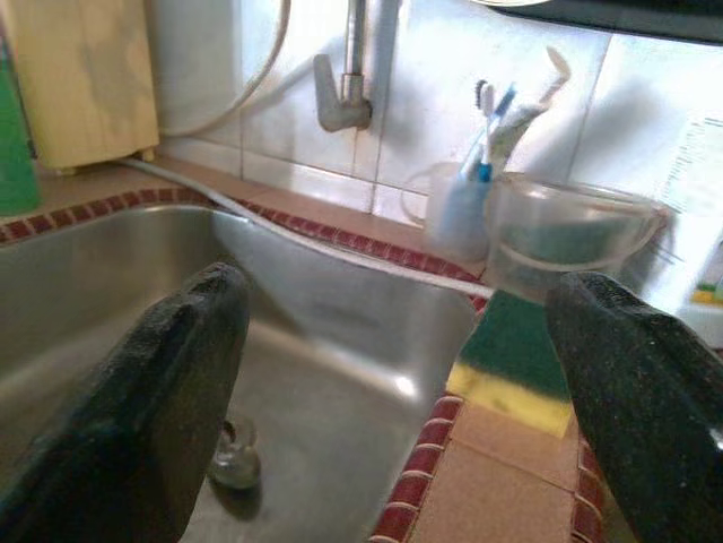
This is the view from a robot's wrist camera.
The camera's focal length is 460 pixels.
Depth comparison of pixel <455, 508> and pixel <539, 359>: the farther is pixel <539, 359>.
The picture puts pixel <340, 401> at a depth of 46 centimetres.
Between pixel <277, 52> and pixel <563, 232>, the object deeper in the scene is pixel <277, 52>.
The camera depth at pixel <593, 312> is 8 centimetres.
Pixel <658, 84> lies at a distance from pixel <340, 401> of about 40 centimetres.
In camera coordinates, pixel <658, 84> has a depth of 36 centimetres.
